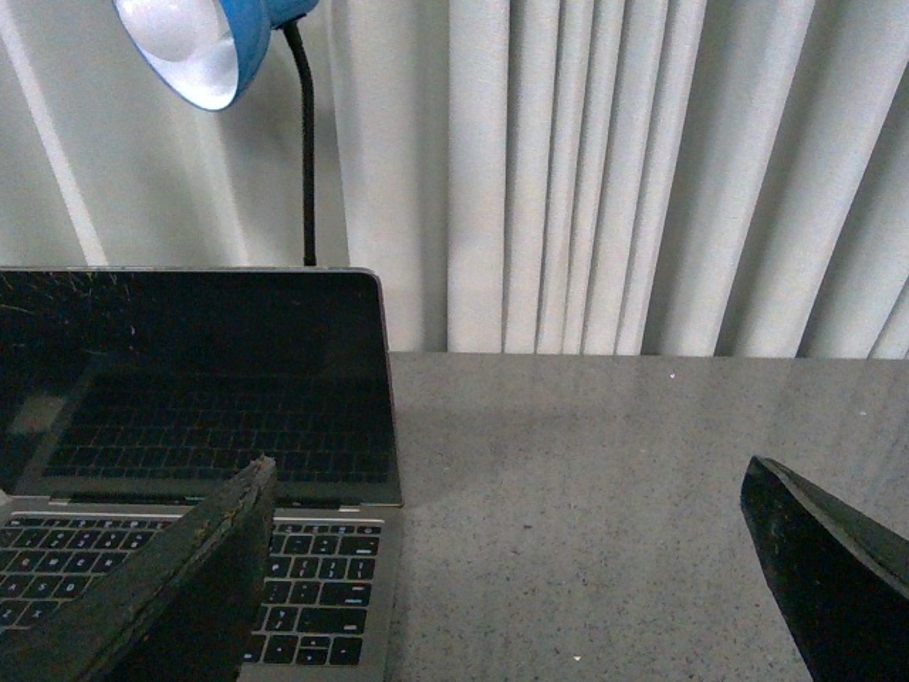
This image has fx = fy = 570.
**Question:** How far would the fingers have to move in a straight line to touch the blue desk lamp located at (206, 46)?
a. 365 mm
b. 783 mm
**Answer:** a

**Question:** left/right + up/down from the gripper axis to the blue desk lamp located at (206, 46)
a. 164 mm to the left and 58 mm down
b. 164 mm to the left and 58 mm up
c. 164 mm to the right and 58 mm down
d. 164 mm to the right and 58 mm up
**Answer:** b

